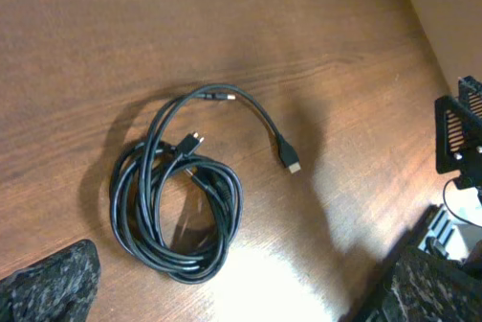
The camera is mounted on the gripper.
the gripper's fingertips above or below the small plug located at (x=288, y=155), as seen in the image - Below.
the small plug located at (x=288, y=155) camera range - 397 mm.
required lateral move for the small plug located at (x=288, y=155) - Right.
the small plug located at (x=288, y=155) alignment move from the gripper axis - 43 mm to the right, 109 mm down.
